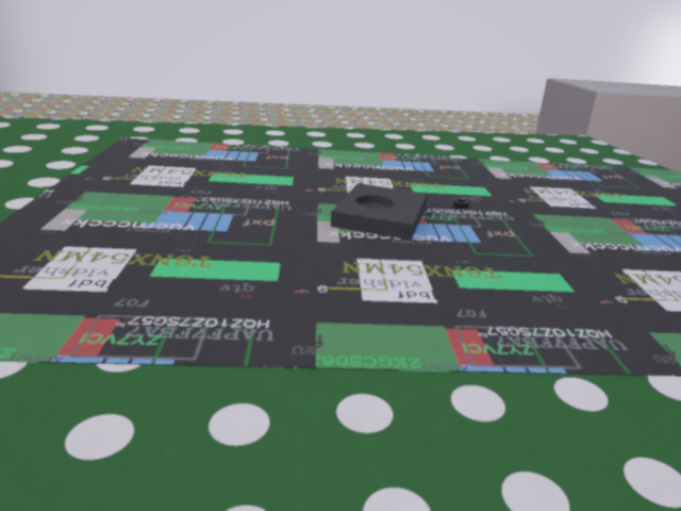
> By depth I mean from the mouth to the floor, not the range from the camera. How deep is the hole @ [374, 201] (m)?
0.005
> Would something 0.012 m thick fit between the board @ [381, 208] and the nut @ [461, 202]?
yes
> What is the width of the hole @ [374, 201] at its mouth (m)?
0.025
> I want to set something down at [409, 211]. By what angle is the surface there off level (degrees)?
0
